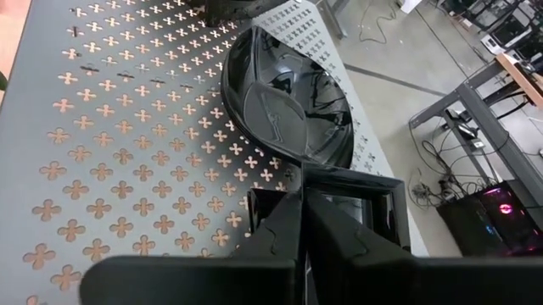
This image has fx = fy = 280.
What's the front-to-back distance from the spot at (13, 168) to the spot at (424, 24), relative to the camera, in cm? Answer in JSON.
=> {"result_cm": 436.4}
depth check: the wavy-edged plate at (284, 107) vs the spot at (473, 249), which is farther
Answer in JSON.
=> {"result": "spot at (473, 249)"}
In terms of distance from the camera, by what margin does the spot at (189, 66) exceed the spot at (148, 130), in cm? Answer in JSON.
=> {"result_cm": 3.5}
which one closer to camera, the spot at (501, 74) or the spot at (245, 102)? Answer in JSON.
=> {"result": "spot at (245, 102)"}
I need the actual distance from the spot at (189, 66) to the wavy-edged plate at (284, 107), not the on-screen one. (Unit: cm) Answer in JSON.
=> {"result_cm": 6.5}
